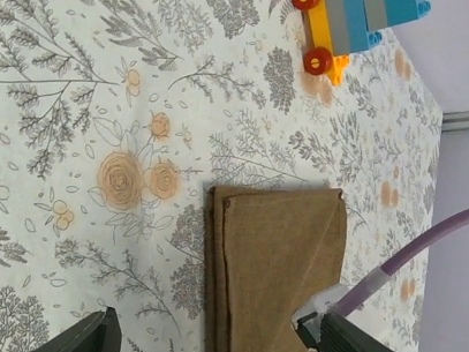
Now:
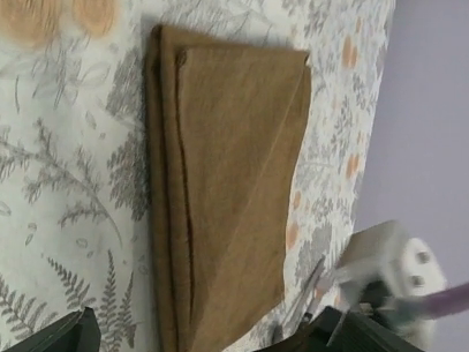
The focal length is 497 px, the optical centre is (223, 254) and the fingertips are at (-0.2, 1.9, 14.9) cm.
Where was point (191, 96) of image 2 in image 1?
[237, 227]
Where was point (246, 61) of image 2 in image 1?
[282, 201]
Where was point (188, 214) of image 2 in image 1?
[228, 309]
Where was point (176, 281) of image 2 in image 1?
out of view
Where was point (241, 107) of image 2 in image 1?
[281, 233]
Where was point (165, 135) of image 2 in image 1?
[215, 256]
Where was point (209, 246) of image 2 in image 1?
[259, 336]
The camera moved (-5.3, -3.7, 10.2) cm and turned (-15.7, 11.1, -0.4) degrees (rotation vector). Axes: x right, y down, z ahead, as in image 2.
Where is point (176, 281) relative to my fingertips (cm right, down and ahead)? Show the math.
In image 1: out of view, so can't triangulate
Depth by eye: about 31.2 cm
Right of the camera = (x - centre x) * depth / focal length = (176 - 223) * 31.2 / 497 = -3.0 cm
Down from the camera = (y - centre y) * depth / focal length = (281 - 254) * 31.2 / 497 = 1.7 cm
From the fingertips = (right, down, depth) - fingertips = (-3.0, 1.7, 31.2) - (-0.2, 1.9, 14.9) = (-2.8, -0.2, 16.3) cm
Is that point where the fingertips would close? no
